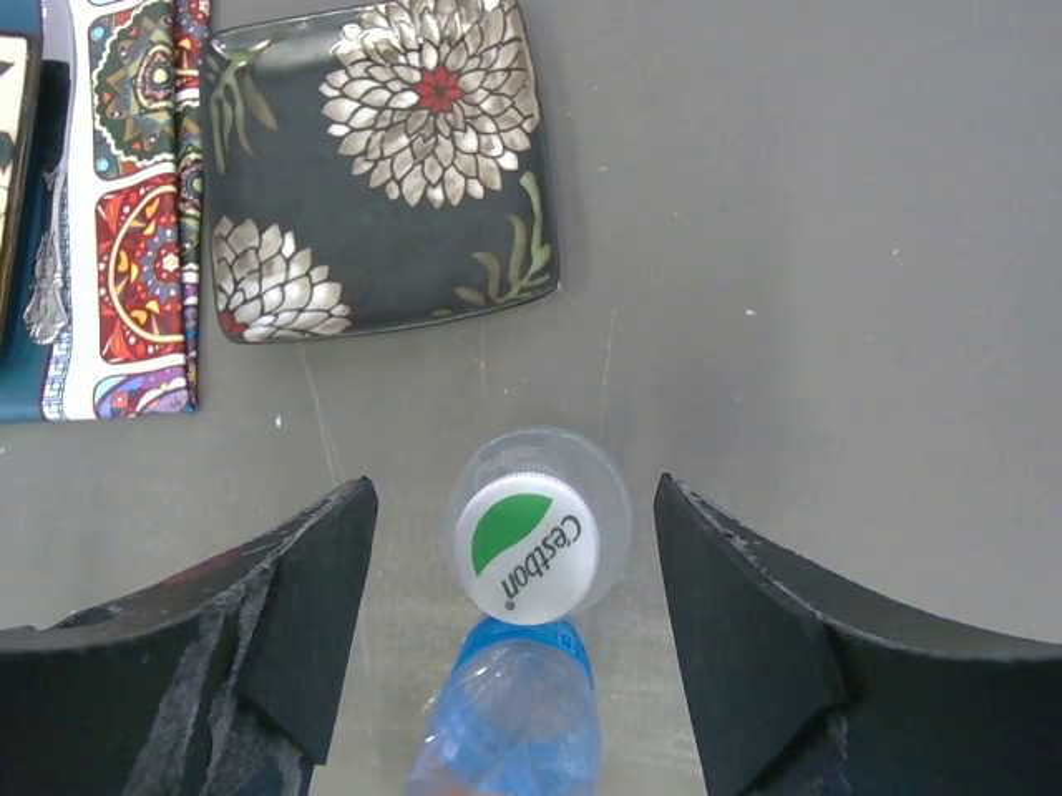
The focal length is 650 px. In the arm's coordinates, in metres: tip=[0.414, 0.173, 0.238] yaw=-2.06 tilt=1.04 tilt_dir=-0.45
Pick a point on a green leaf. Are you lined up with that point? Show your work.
Green leaf: at (510, 521)
Where the gripper would land if lowered straight down: (514, 491)
Gap right in the picture ≈ 0.000 m
Gap up in the picture ≈ -0.007 m
Picture right, in the arm's axes = (cos(yaw), sin(yaw)) = (cos(-2.06), sin(-2.06)) = (-0.470, -0.883)
Picture up, in the arm's axes = (-sin(yaw), cos(yaw)) = (0.883, -0.470)
Move = gap right * picture right + gap up * picture up = 0.000 * (-0.470, -0.883) + (-0.007) * (0.883, -0.470) = (-0.006, 0.003) m
Goal = tip + move = (0.414, 0.173) + (-0.006, 0.003) = (0.408, 0.176) m
Distance to move = sqrt((-0.006)^2 + 0.003^2) = 0.007 m
Lined up (within 0.02 m)? 0.007 < 0.02, so yes
